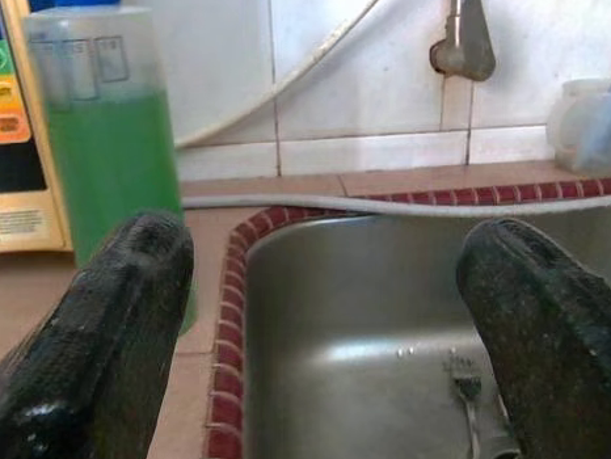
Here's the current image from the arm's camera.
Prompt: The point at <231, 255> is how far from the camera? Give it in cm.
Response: ~37.4 cm

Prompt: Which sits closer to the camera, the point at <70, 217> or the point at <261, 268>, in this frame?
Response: the point at <70, 217>

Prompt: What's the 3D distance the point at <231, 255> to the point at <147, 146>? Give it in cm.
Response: ~14.7 cm

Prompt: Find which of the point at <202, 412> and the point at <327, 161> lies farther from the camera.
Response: the point at <327, 161>

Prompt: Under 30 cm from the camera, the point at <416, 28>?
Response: no

